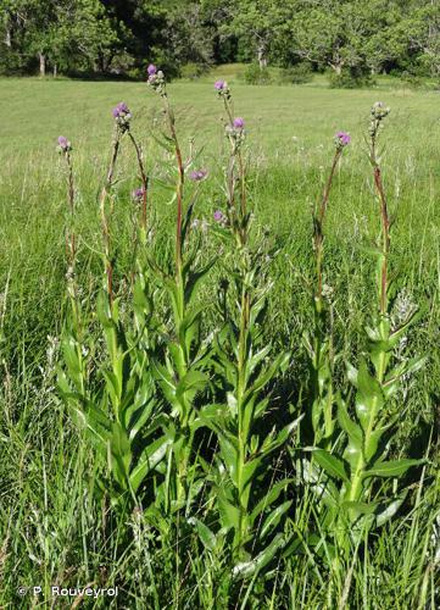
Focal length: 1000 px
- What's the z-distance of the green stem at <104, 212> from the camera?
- 2.30 m
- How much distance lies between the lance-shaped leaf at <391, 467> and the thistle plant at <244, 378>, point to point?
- 0.39 m
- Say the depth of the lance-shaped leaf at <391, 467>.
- 2.24 m
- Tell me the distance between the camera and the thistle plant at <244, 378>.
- 2.24 m
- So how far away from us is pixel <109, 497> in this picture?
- 2.52 m
